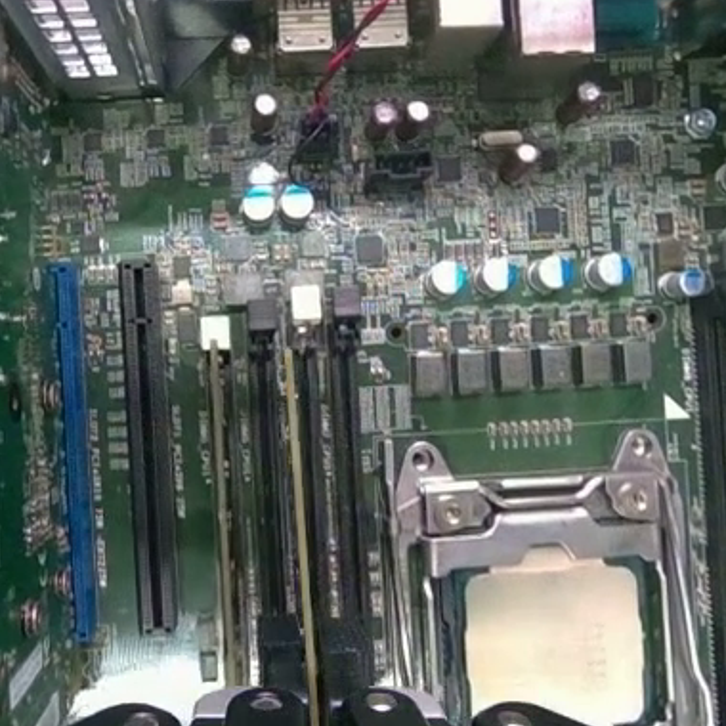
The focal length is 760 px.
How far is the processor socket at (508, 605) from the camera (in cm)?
19.3
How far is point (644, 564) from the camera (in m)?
0.186
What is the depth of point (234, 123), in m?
0.192
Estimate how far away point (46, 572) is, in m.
0.157
